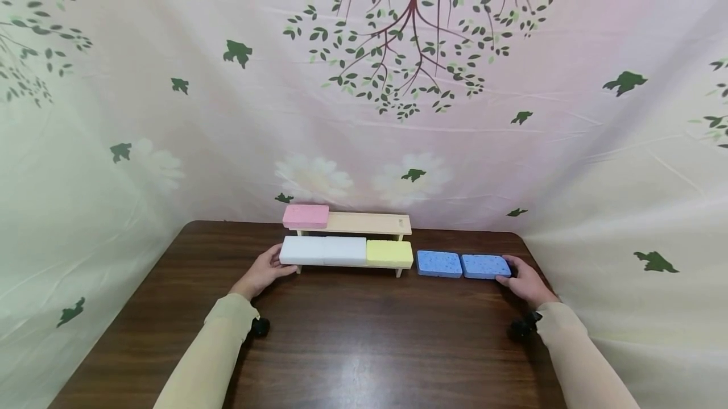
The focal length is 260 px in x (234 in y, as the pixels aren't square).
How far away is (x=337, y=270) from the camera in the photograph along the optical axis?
26.74 inches

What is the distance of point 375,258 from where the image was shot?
0.609 meters

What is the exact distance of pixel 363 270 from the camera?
0.681 meters

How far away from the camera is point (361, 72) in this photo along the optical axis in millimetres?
406

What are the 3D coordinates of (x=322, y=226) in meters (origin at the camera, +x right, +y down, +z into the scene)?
(-0.090, 0.060, 0.629)

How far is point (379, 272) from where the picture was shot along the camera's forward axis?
0.686 meters

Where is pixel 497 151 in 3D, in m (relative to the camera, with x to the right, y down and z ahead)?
(0.294, -0.126, 0.558)

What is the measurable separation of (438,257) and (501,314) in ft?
0.630

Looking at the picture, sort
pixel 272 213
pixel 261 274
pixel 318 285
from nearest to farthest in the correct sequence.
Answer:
1. pixel 261 274
2. pixel 318 285
3. pixel 272 213

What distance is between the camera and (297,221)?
613 mm

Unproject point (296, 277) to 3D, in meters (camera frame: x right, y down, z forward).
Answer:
(-0.161, 0.205, 0.663)

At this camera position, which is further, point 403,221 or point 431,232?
point 431,232

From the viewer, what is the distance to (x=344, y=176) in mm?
586

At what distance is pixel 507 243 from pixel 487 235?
0.059m

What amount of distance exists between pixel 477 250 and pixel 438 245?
0.112 meters

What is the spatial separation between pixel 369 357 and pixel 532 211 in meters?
0.577

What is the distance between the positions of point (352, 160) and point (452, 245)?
41.9 centimetres

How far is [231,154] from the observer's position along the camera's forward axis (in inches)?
22.58

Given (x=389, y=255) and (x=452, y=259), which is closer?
(x=389, y=255)

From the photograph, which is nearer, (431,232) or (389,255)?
(389,255)

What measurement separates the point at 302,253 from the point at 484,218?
0.513 metres

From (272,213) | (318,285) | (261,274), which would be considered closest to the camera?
(261,274)

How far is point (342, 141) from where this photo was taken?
50.4 centimetres
